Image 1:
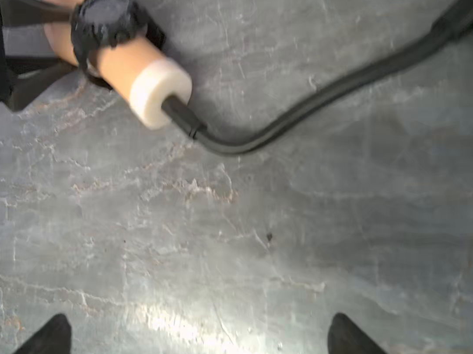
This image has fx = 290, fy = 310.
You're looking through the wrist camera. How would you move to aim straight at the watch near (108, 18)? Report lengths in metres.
left by 0.069m, then up by 0.082m
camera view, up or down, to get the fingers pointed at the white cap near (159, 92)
up
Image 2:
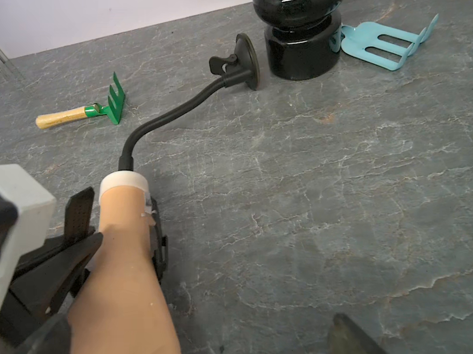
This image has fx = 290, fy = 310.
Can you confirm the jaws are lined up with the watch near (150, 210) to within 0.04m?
nope
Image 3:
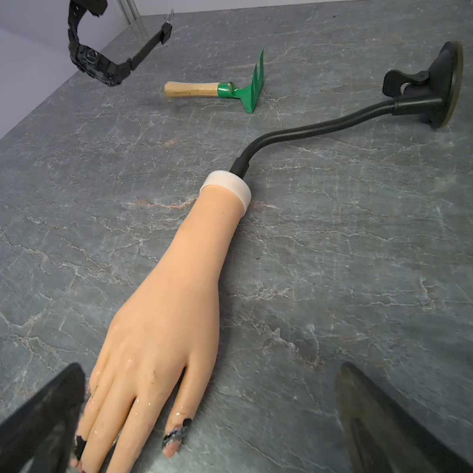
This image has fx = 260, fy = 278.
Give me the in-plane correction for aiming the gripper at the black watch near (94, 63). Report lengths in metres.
left by 0.129m, then up by 0.111m
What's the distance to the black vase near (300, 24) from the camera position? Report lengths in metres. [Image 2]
0.322m
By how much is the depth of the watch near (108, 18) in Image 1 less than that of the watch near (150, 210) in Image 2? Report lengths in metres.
0.049m
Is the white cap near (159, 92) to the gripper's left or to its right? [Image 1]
left
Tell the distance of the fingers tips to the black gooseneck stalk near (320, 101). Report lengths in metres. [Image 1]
0.166m
